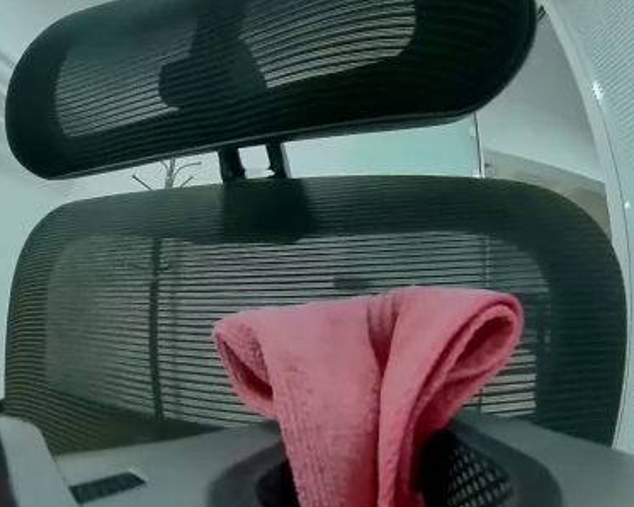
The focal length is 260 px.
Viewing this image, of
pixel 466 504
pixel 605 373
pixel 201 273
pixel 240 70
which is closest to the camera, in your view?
pixel 466 504

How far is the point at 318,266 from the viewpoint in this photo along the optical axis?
0.525ft

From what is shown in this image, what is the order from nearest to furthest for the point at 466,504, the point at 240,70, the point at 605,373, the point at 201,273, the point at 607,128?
the point at 466,504
the point at 605,373
the point at 240,70
the point at 201,273
the point at 607,128

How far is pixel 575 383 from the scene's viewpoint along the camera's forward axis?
0.268ft

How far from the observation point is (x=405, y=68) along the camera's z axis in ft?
0.34

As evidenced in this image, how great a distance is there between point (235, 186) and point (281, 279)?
0.09 m

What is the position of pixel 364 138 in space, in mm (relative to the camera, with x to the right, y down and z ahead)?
(271, -726, 1545)

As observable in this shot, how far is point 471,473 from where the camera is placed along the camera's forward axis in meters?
0.05

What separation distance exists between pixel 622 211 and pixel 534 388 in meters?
0.85

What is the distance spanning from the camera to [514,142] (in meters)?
1.28

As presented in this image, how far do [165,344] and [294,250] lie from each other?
0.368 feet

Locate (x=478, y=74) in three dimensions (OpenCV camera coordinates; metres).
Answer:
(0.063, -0.080, 0.084)

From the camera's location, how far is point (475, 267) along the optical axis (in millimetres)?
128

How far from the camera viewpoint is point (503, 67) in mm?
76

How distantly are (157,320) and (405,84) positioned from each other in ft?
0.69

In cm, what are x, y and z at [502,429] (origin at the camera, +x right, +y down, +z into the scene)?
(5.7, 5.8, 5.7)

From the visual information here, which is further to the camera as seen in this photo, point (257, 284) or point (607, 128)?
point (607, 128)

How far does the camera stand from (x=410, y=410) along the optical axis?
6.1 centimetres

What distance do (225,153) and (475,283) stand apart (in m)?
0.23

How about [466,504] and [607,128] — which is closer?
[466,504]

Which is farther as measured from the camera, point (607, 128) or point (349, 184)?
point (607, 128)

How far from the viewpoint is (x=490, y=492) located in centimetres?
4.1

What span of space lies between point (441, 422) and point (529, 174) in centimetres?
185.2
